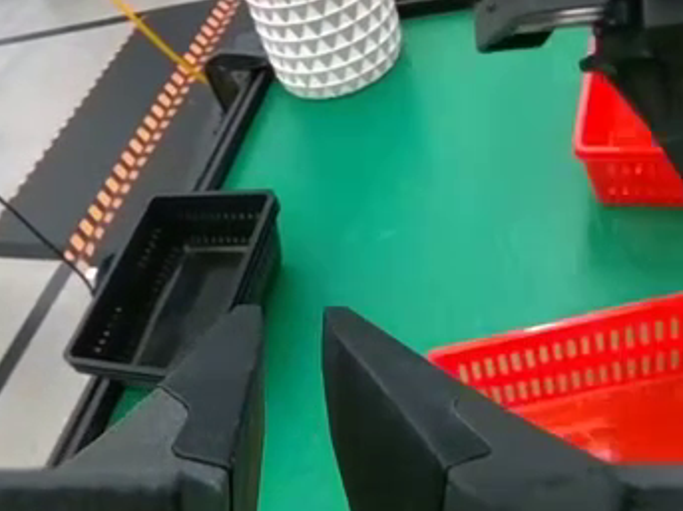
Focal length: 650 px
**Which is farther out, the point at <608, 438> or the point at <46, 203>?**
point at <46, 203>

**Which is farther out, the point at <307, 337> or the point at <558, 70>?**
point at <558, 70>

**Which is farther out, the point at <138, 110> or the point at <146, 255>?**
point at <138, 110>

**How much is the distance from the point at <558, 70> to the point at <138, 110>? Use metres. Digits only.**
2.181

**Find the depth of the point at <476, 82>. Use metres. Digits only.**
0.576

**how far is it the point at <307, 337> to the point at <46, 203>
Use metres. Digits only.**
2.098

